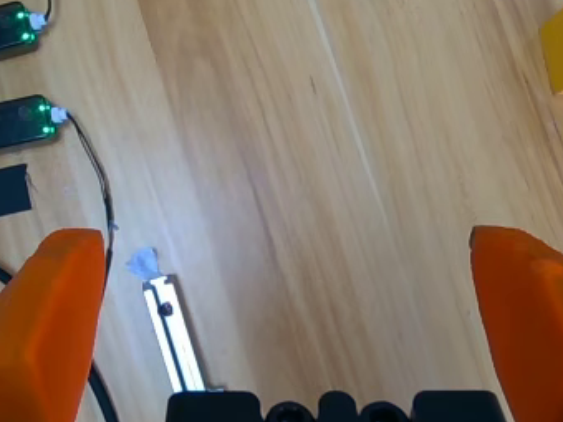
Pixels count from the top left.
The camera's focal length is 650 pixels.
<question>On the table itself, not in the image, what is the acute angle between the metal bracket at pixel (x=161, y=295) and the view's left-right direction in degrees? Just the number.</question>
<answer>72</answer>
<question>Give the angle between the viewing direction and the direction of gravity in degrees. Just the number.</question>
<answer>6</answer>
